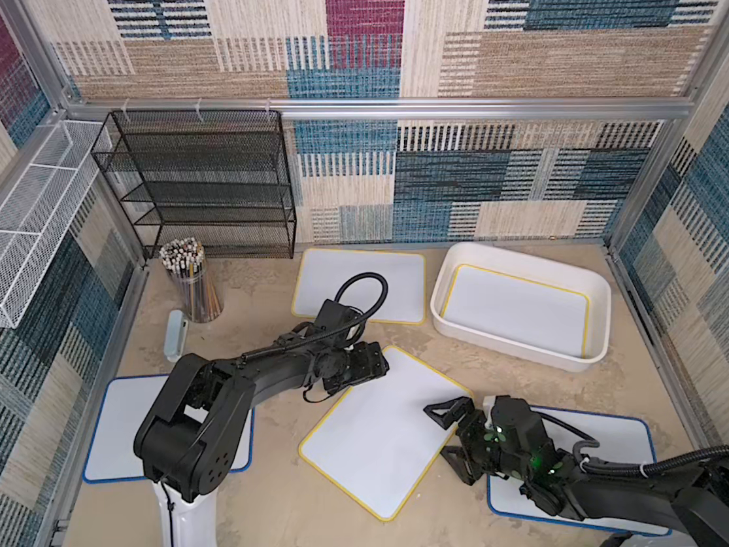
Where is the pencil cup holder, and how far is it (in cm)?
(183, 258), 95.9 cm
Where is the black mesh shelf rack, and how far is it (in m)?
(218, 178), 1.115 m
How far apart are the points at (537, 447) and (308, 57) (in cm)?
75.9
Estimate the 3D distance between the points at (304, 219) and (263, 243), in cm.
13.3
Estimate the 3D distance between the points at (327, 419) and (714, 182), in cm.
84.8
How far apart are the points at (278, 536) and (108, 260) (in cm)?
72.8
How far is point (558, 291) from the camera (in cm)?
112.4
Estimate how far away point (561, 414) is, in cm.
94.8
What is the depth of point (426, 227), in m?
1.236
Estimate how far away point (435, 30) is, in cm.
86.8
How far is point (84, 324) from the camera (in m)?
1.032
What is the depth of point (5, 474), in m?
0.800
